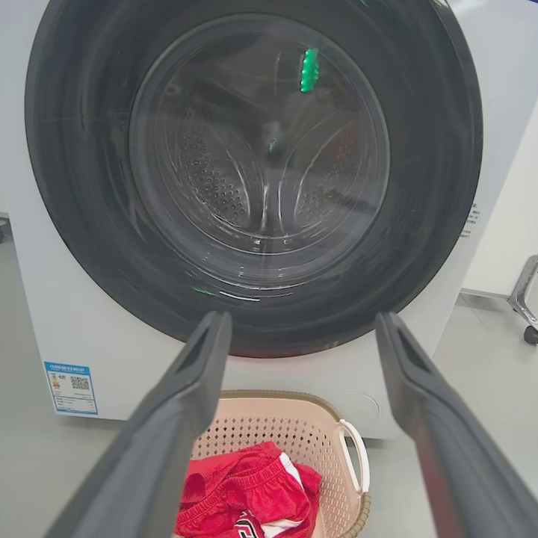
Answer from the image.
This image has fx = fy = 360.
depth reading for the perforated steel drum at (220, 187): 46 cm
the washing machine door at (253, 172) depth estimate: 45 cm
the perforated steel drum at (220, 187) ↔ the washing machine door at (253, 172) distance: 5 cm
